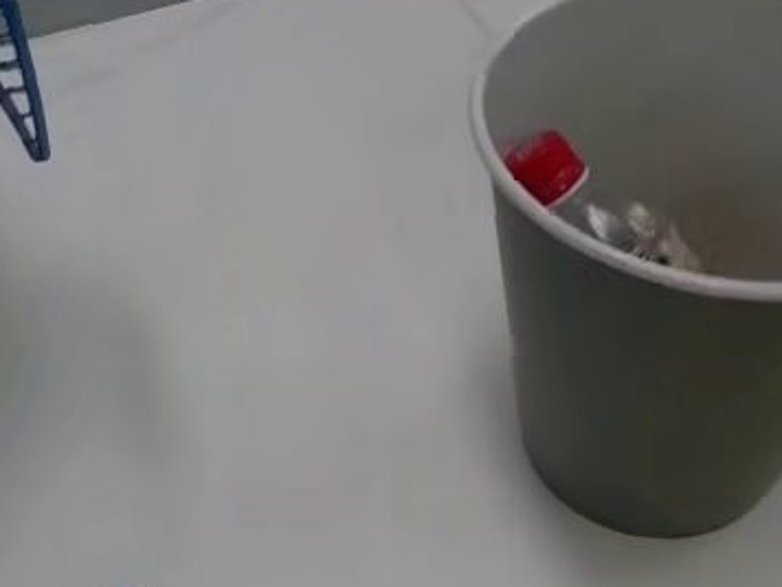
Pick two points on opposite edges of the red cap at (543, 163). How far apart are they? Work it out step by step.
True span: about 3.1 cm
Endpoints: (526, 141), (566, 193)
Apparent span = sqrt((566 - 526)^2 + (193 - 141)^2) = 66 px
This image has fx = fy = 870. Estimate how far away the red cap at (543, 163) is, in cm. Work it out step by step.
Distance from the camera = focal length * true span / apparent span = 870 * 3.1 / 66 = 40.9 cm
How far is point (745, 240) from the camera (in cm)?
49.3
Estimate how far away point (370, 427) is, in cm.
51.7
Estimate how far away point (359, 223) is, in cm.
62.6
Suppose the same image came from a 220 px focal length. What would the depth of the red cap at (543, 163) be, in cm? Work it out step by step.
Distance from the camera = focal length * true span / apparent span = 220 * 3.1 / 66 = 10.3 cm
